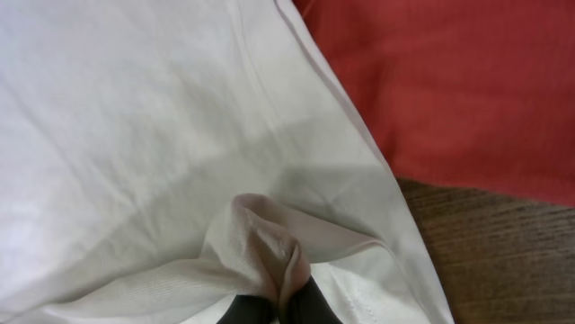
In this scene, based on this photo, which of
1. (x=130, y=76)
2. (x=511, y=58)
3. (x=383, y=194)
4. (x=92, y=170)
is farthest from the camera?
(x=92, y=170)

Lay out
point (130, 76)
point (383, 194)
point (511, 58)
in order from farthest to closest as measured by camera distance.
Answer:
point (130, 76) > point (383, 194) > point (511, 58)

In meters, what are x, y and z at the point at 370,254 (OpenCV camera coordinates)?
(0.032, 0.035, 0.109)

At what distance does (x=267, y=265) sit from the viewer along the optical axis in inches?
3.31

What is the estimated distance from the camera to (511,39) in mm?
83

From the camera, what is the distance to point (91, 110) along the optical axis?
0.465 feet

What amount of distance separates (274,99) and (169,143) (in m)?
0.055

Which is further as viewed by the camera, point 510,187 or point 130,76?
point 130,76

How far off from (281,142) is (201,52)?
0.160ft

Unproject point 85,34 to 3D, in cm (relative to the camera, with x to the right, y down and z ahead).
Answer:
(-8.9, -5.7, 13.0)

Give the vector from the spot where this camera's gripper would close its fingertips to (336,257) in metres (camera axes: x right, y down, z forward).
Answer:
(0.020, 0.002, 0.016)

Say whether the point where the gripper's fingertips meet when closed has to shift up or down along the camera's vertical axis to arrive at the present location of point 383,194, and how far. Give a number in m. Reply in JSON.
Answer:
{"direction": "up", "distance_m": 0.023}

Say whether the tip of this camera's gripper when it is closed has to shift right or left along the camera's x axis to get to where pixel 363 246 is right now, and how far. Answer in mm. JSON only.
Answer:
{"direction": "right", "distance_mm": 30}

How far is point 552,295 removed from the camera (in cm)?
9.7

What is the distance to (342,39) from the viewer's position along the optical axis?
0.097 metres

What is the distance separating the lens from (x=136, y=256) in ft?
0.504

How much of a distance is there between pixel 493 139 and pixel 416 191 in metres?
0.028

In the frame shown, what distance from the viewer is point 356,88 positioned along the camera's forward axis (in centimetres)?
10.0

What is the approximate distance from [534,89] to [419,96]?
0.101ft

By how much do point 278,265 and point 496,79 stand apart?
0.087 metres

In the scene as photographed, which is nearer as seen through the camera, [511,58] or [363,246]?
[511,58]

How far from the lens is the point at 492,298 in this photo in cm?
10.3

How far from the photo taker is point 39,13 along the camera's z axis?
0.133 metres

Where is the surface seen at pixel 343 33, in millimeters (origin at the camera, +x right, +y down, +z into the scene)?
(20, -42, 97)

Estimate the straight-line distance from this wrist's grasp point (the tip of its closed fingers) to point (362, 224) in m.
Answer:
0.035

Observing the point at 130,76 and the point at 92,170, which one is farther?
the point at 92,170
